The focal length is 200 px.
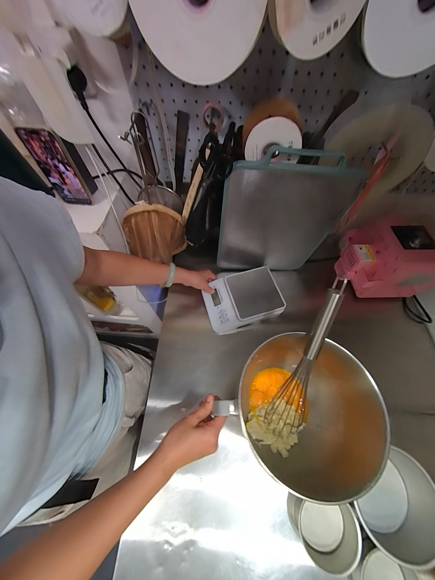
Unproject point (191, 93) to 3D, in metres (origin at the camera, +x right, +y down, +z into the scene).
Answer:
(-0.057, -0.426, 0.429)

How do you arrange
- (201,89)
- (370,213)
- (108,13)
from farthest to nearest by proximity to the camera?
(370,213), (201,89), (108,13)

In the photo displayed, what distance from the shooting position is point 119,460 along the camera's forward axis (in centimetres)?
45.9

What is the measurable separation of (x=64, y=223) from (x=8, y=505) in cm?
30.1

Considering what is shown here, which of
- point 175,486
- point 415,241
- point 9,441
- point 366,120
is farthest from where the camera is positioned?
point 175,486

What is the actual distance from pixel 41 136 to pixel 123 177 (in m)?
0.215

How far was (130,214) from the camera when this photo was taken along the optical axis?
53.2 cm

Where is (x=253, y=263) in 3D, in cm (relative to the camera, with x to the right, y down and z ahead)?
(11.9, -9.0, 65.8)

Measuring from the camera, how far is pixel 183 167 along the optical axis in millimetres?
575

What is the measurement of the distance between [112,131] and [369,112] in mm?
572

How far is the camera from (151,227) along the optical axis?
1.818 feet

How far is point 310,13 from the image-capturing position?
0.732 feet

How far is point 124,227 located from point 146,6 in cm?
42.5

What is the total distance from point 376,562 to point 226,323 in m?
0.547

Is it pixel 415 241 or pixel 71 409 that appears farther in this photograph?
pixel 415 241

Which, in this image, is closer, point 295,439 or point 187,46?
point 187,46

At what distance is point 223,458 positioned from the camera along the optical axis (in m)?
1.574

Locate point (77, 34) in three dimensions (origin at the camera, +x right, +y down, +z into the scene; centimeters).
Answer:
(-26.3, -48.0, 37.2)

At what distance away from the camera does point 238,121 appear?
1.524 ft

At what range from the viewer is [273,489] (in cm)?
129.3

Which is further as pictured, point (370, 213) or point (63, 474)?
point (370, 213)

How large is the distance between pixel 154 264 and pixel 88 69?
0.423 meters

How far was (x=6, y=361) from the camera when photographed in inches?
6.92
